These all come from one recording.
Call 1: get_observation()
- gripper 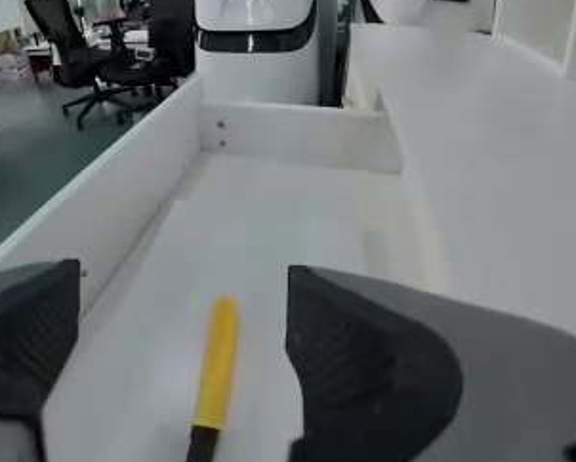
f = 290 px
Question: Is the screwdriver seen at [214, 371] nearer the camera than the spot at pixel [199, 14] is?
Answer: Yes

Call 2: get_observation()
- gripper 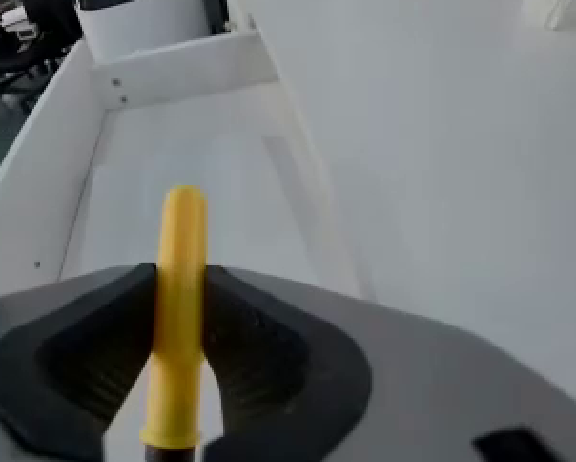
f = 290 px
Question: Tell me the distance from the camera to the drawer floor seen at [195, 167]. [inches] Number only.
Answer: 11.7

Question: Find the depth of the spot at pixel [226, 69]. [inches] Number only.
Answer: 13.4

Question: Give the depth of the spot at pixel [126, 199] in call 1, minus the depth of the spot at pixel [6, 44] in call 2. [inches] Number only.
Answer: -24.3

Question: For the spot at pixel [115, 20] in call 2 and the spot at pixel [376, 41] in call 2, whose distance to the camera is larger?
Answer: spot at pixel [115, 20] in call 2

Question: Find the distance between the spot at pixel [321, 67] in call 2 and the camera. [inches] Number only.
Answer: 8.1

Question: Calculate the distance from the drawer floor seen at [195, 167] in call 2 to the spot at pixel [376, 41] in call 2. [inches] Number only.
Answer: 8.6

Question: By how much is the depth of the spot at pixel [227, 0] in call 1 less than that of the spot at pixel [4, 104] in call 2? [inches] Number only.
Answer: 14.8

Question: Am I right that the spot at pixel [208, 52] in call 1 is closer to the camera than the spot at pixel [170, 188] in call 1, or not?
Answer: No

